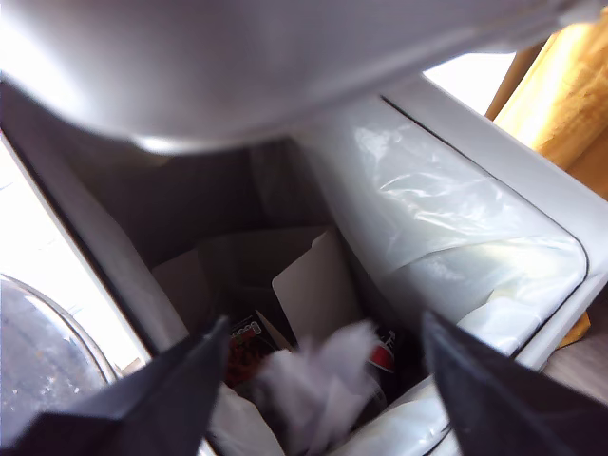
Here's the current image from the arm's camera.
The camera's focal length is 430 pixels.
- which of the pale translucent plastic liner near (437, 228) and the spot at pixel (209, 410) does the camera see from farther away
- The pale translucent plastic liner near (437, 228) is further.
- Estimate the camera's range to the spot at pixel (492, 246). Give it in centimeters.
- The camera is 27.6 cm from the spot at pixel (492, 246).
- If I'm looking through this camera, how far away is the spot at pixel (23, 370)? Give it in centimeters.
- Estimated at 19.7 cm.
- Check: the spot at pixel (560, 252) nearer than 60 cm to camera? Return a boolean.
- true
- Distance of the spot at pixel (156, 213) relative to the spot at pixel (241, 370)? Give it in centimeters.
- Close to 18.9 cm.
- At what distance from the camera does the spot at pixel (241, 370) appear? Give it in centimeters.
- Looks like 38.4 cm.
